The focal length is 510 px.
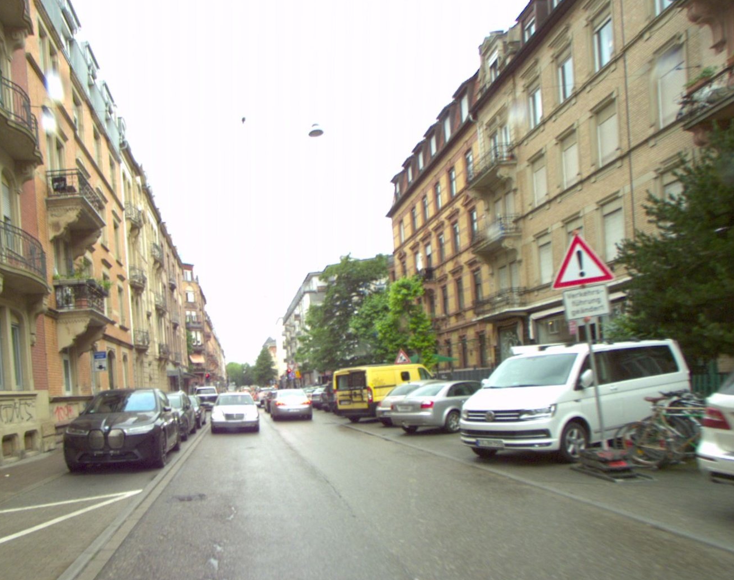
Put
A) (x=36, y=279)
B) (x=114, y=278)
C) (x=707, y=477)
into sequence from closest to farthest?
1. (x=707, y=477)
2. (x=36, y=279)
3. (x=114, y=278)

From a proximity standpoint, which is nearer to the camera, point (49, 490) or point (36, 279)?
point (49, 490)

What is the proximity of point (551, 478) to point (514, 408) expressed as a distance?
4.22 feet

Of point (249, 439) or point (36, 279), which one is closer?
point (36, 279)

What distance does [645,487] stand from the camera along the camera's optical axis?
7576 mm

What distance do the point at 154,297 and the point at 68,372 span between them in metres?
18.6

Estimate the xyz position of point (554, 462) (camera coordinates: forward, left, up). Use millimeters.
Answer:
(9630, -3202, -3084)

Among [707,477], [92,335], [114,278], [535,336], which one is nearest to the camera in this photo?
[707,477]

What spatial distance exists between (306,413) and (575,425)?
1559 cm

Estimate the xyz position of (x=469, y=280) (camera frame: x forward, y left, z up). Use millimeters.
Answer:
(34236, -5755, 344)

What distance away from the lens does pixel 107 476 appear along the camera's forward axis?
348 inches

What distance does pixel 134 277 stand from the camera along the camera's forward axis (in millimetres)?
27086

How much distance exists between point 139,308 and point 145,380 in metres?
4.36

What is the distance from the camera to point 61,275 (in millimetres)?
15346

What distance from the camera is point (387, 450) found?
1244cm

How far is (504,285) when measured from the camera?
99.4 ft

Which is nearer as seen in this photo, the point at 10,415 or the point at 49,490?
the point at 49,490

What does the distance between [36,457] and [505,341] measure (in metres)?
24.4

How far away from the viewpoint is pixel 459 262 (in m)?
35.4

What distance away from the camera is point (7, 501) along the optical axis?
656cm

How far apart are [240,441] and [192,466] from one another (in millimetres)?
4735

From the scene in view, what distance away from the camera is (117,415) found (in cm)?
1094

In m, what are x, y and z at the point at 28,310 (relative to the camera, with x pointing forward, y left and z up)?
(12.01, 8.90, -0.37)
